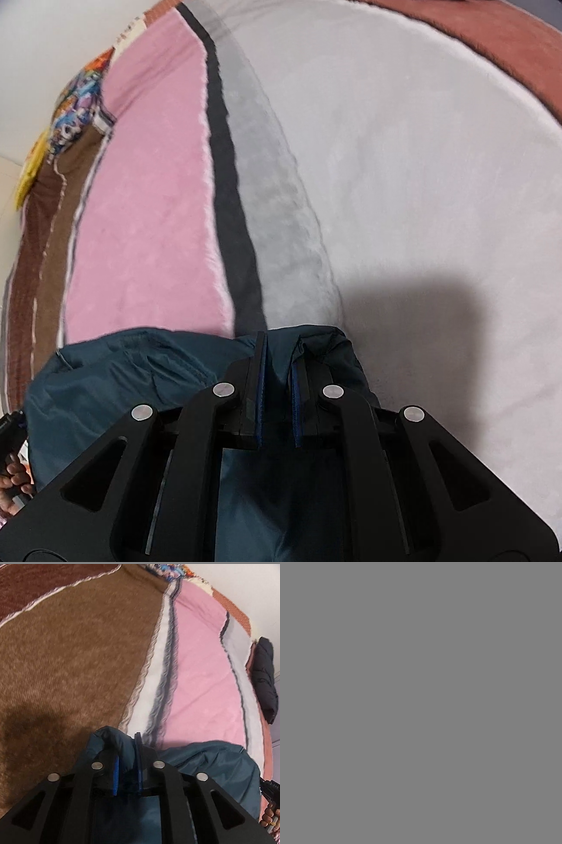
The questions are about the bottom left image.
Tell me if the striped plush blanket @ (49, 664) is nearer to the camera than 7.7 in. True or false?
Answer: True.
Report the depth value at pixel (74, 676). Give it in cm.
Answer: Approx. 16.3 cm.
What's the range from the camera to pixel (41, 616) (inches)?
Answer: Approx. 6.6 in.
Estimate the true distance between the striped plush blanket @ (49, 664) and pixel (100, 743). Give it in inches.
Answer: Approx. 4.8 in.
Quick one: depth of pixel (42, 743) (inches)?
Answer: Approx. 4.6 in.
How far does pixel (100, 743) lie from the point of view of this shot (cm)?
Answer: Approx. 12.0 cm.
